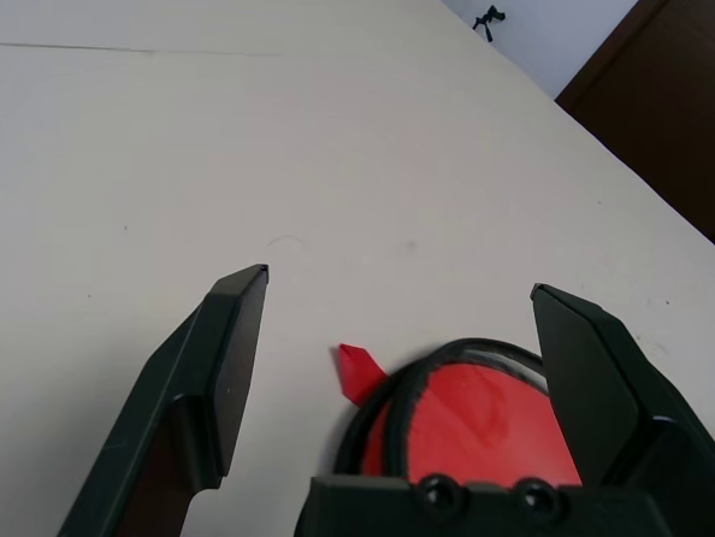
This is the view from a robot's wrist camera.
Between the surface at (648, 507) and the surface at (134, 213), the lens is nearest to the surface at (648, 507).
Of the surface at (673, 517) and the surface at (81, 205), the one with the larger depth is the surface at (81, 205).
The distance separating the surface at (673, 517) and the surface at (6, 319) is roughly 21.6 centimeters.
